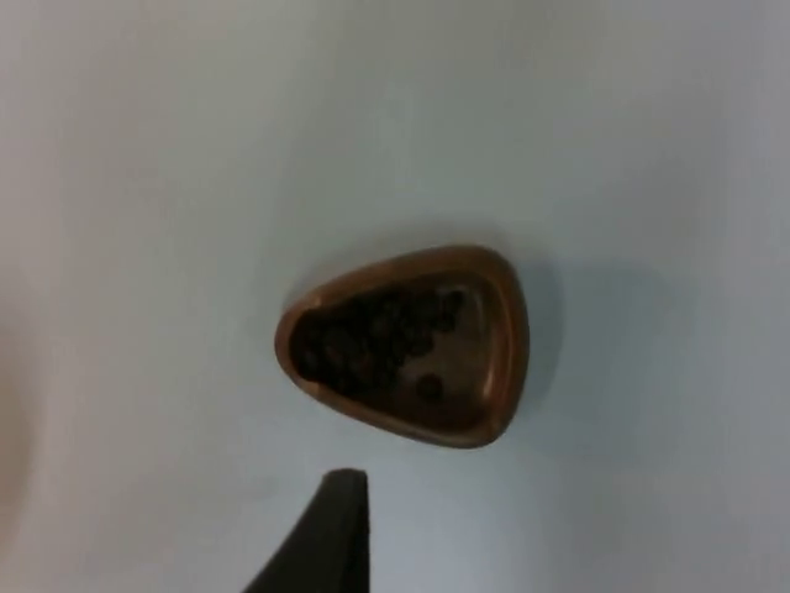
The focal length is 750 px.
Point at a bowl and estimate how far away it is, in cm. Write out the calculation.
Position in the image: (478, 361)
Edge pixels: (292, 303), (527, 362)
Span in pixels = √((527 - 292)² + (362 - 303)²) = 242 px
Real span ≈ 9.2 cm
Distance = focal length × real span / span in pixels = 750 × 9.2 / 242 = 28.5 cm
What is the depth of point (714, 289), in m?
0.299
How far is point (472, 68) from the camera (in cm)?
30.1
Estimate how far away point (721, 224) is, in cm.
29.9
